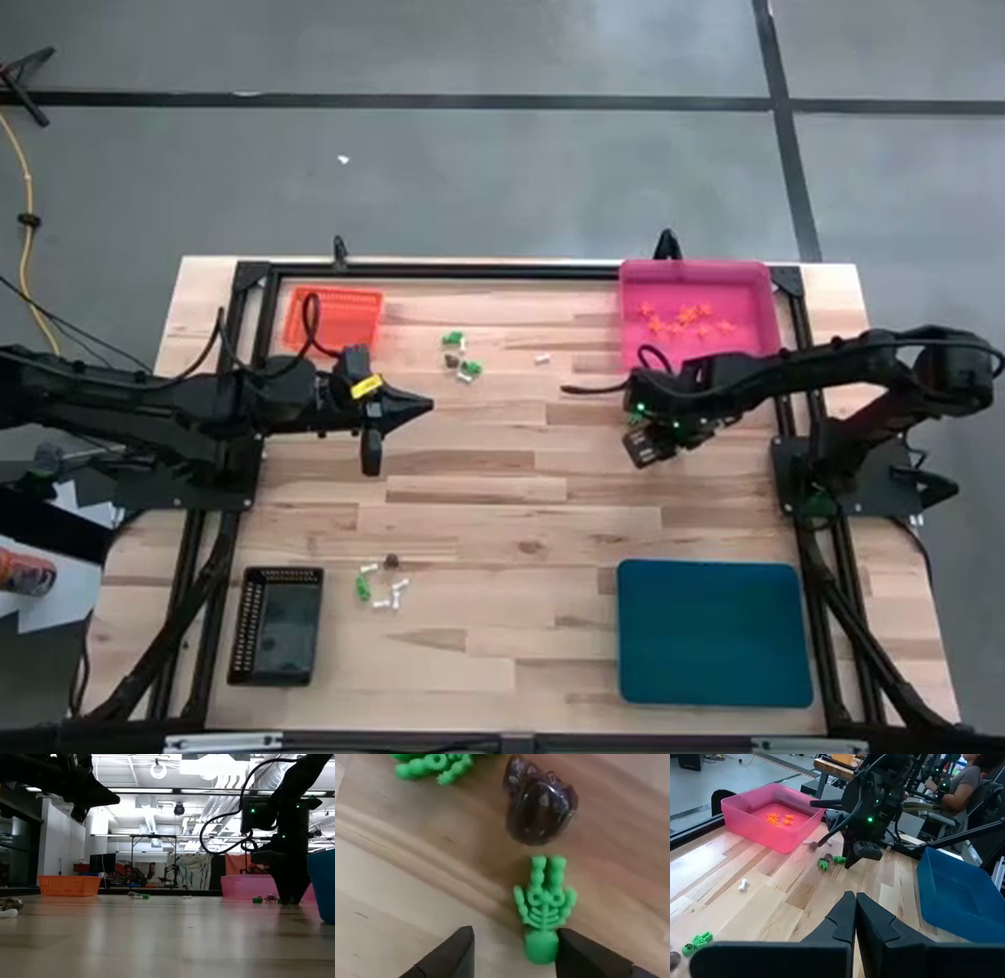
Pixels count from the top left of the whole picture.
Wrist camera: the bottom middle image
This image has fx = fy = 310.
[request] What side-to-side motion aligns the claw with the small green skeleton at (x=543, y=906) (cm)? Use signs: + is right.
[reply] +0.6
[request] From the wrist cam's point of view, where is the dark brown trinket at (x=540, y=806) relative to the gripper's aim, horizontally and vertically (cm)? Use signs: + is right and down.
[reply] +0.2, -4.7
